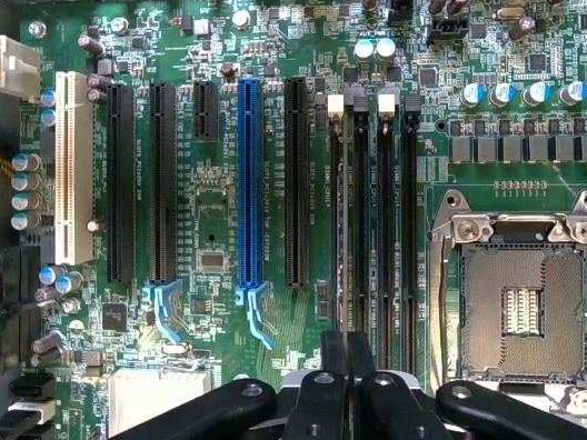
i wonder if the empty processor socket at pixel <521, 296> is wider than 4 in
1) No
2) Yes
1) No
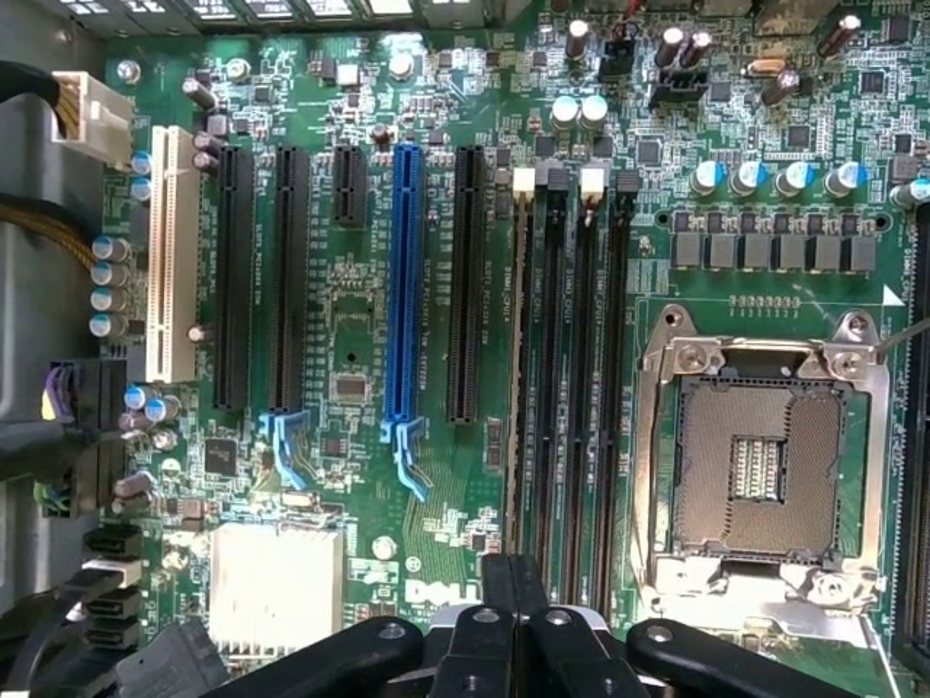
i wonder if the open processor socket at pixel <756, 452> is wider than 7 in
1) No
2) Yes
1) No
